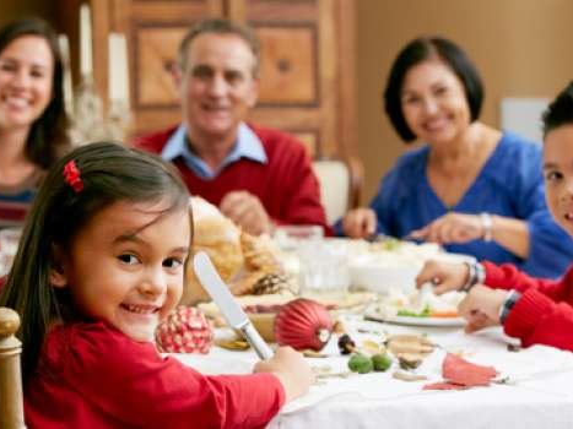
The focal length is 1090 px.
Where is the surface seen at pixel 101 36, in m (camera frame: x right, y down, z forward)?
(-0.71, -0.68, 4.13)

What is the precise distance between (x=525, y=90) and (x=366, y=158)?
77 centimetres

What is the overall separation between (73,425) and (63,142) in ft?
5.89

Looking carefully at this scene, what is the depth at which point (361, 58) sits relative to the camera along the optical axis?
193 inches

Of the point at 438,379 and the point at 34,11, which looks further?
the point at 34,11

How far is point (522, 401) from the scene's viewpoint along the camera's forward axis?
1157 mm

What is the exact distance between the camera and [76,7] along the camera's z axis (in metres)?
4.42

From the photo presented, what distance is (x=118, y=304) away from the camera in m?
1.11

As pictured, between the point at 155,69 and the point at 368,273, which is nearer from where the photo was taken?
the point at 368,273

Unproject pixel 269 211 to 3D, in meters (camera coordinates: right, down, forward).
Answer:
(-0.05, -0.01, 3.04)

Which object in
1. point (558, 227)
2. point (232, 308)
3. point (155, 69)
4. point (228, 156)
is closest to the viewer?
point (232, 308)

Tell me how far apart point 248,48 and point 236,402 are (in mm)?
2005

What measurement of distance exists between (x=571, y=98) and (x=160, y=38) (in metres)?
2.77

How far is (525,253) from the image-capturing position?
100 inches

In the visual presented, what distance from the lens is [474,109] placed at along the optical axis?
291 centimetres

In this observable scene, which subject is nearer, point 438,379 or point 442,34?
point 438,379

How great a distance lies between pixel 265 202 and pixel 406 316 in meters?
1.41

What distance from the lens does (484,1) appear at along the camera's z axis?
4.66 m

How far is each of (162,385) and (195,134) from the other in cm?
200

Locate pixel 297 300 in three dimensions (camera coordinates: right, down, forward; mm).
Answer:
(15, 117, 1466)

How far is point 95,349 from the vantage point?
1.07 m

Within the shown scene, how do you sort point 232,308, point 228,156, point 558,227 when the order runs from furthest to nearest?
1. point 228,156
2. point 558,227
3. point 232,308

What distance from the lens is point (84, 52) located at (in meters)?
3.64
